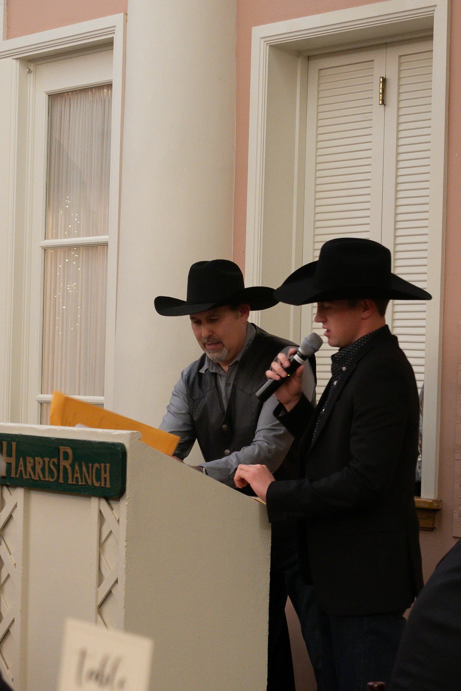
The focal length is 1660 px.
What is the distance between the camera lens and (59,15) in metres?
8.87

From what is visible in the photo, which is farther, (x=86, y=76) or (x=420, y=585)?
(x=86, y=76)

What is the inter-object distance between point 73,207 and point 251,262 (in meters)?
1.72

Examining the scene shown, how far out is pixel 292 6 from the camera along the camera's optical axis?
7.67 meters

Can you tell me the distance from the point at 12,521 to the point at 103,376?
5126 millimetres

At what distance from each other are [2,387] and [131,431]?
18.5ft

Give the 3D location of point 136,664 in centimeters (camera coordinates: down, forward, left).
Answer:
(51, 262, 15)

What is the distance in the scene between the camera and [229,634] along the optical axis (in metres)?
4.06

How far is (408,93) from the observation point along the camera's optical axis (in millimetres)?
7484

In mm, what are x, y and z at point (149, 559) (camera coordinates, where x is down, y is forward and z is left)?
(453, 3510, 170)

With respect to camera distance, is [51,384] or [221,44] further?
[51,384]

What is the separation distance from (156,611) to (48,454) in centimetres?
41

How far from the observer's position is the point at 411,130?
7.46 meters

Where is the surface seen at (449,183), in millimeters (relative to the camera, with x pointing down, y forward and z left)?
(-654, 6703, -883)

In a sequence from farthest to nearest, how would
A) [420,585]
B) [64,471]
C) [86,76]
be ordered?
1. [86,76]
2. [420,585]
3. [64,471]

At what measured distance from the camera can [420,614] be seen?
8.54 ft

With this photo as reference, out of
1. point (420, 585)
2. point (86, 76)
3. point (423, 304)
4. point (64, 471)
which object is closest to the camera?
point (64, 471)

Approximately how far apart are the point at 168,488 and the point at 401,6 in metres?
3.90

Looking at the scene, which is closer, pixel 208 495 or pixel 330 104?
pixel 208 495

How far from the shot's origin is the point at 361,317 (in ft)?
15.0

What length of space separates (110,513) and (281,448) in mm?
1929

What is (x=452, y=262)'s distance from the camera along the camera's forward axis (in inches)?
263

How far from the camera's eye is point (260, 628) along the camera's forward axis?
4.33m
